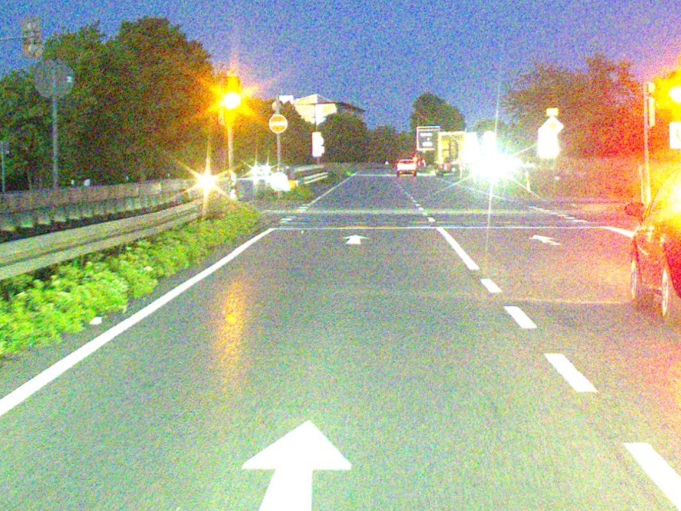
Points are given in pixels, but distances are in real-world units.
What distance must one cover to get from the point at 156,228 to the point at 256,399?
17729mm

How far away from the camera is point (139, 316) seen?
23138 millimetres

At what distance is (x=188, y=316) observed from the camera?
23041mm

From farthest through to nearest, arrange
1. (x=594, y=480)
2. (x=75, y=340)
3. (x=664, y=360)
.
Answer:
(x=75, y=340) > (x=664, y=360) > (x=594, y=480)

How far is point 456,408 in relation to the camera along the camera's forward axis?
14.9m

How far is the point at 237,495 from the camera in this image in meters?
11.1

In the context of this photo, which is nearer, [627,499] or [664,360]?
[627,499]

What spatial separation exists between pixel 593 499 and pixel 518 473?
2.68 ft

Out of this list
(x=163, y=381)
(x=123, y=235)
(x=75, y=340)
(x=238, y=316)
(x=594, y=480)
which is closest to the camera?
(x=594, y=480)

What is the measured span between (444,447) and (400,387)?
325 cm

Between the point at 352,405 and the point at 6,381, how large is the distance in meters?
2.76

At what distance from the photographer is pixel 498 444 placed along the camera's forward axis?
13096 mm

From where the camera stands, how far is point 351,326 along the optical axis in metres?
21.8

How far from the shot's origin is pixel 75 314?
20.3 m

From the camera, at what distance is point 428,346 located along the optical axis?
19.6 metres

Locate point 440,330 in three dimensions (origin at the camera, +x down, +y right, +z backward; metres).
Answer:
(0.64, 0.86, -21.41)

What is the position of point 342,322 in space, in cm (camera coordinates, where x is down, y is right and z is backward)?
(59, 2, -2226)

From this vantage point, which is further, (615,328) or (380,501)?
(615,328)

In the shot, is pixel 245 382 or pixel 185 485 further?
pixel 245 382

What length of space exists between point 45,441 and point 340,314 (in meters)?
10.3

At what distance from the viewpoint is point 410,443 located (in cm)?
1315

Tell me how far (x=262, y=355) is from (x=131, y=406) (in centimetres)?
393

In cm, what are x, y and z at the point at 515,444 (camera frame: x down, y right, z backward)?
(99, 93, -1318)
